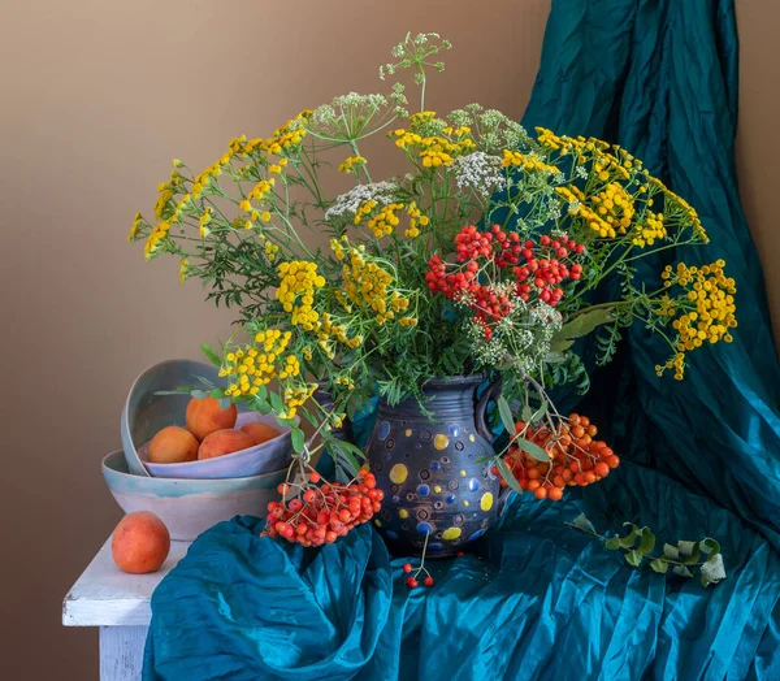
Compared to 0.028 m, is the apricot near 141,543 wider?
Answer:
Yes.
distance from camera to the eucalyptus sprig? Roughly is fine.
Answer:
1.09 m.
Determine the length of the eucalyptus sprig. Roughly is fine.
Answer:
0.14 m.
What's the physical length of the bouquet of wildflowers? Roughly is fine.
Answer:
0.52 m.
Depth to the bouquet of wildflowers, please. Roughly is fine.
Answer:
1.02 m.
For a two-finger grasp, how wide is the blue polka dot vase? Roughly is fine.
Answer:
0.11 m.
